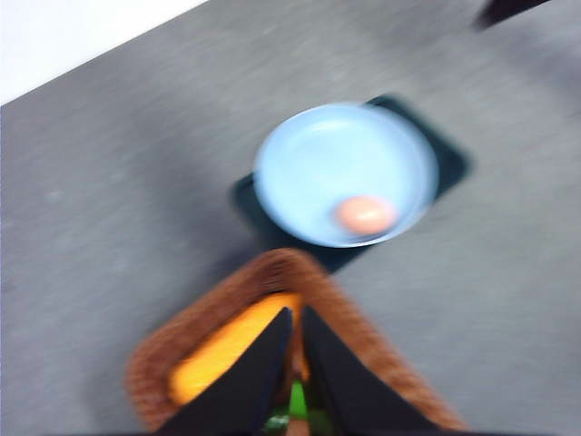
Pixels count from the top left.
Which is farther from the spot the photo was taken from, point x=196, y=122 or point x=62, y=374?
Point x=196, y=122 is the more distant one.

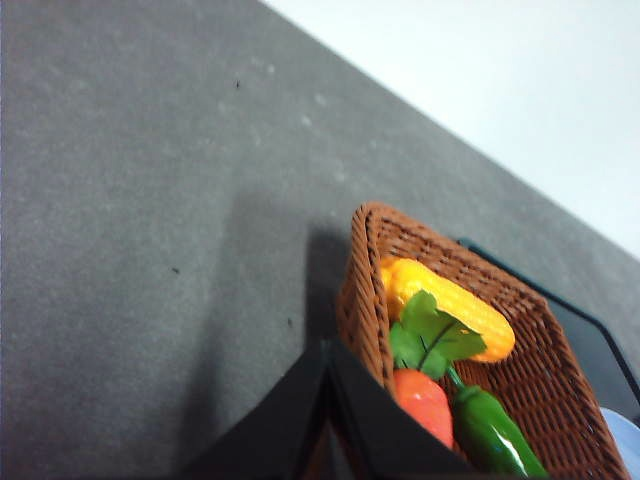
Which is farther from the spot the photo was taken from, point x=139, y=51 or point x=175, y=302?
Point x=139, y=51 is the more distant one.

